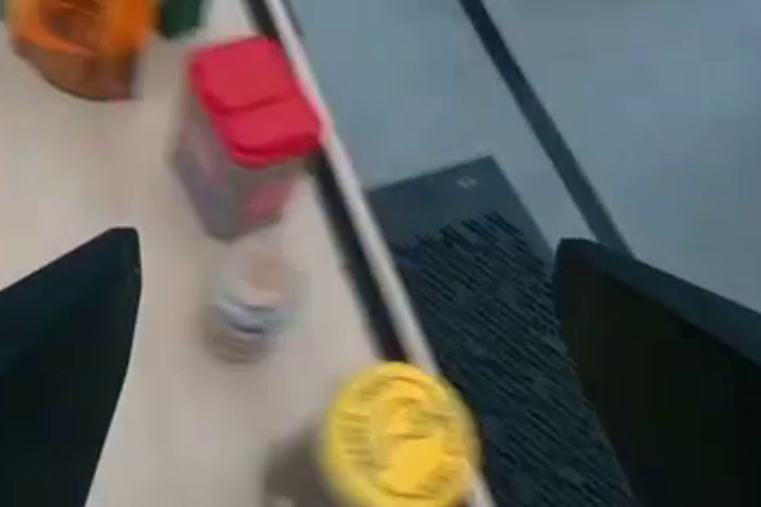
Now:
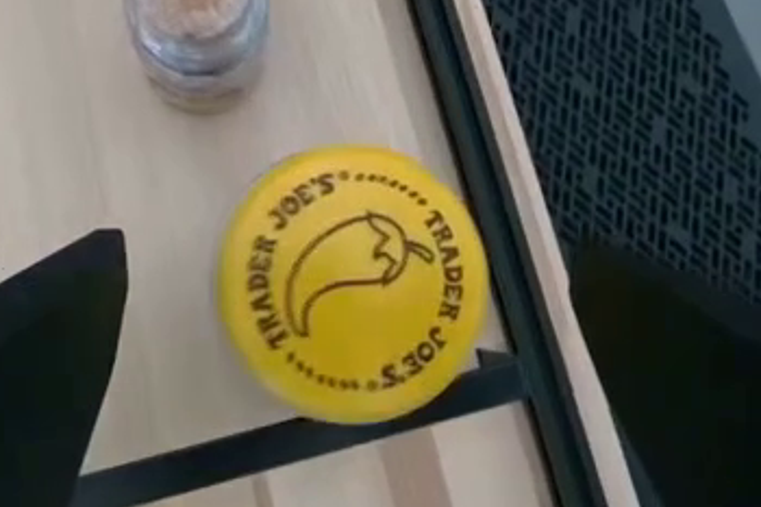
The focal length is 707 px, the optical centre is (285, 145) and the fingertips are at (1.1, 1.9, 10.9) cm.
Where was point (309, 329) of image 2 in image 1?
[385, 464]
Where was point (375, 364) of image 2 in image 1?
[422, 484]
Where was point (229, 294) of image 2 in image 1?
[330, 448]
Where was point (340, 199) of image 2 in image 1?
[395, 391]
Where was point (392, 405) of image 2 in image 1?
out of view
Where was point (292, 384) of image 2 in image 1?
[378, 496]
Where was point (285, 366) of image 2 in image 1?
[373, 486]
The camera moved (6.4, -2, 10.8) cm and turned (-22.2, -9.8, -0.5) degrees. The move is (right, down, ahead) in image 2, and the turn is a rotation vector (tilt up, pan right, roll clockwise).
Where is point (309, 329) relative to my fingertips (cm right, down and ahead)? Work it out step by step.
Same point in image 1: (385, 464)
Lens distortion: small
Corrected for the turn = (385, 464) rotated by (22.2, 9.8, 0.5) degrees = (497, 177)
Disparity in x = 497 − 309 = 188 px
Pixels from centre = 497 − 285 = 212 px
Depth = (focal length × move right − pixels from centre × move ahead) / disparity = (707 × 6.4 − 212 × 10.8) / 188 = (4524.8 − 2289.6) / 188 = 2235.2 / 188 = 11.9 cm
Right of the camera = (x − centre x) × depth / focal length = (309 − 285) × 11.9 / 707 = 0.4 cm
Down from the camera = (y − centre y) × depth / focal length = (329 − 145) × 11.9 / 707 = 3.1 cm
From the fingertips = (right, down, depth) − fingertips = (0.4, 3.1, 11.9) − (1.1, 1.9, 10.9) = (-0.7, 1.2, 1.0) cm
If I closed now, would that point be between the fingertips? maybe
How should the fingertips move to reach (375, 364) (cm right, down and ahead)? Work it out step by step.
Same point in image 1: (422, 484)
Lens distortion: small
Corrected for the turn = (422, 484) rotated by (22.2, 9.8, 0.5) degrees = (532, 196)
Disparity in y = 196 − 364 = -168 px
Pixels from centre = 196 − 145 = 51 px
Depth = (focal length × move down − pixels from centre × move ahead) / disparity = (707 × (-2) − 51 × 10.8) / (-168) = (-1414 − 550.8) / (-168) = -1964.8 / (-168) = 11.7 cm
Right of the camera = (x − centre x) × depth / focal length = (375 − 285) × 11.7 / 707 = 1.5 cm
Down from the camera = (y − centre y) × depth / focal length = (364 − 145) × 11.7 / 707 = 3.6 cm
From the fingertips = (right, down, depth) − fingertips = (1.5, 3.6, 11.7) − (1.1, 1.9, 10.9) = (0.4, 1.7, 0.8) cm
If I closed now, would that point be between the fingertips? no
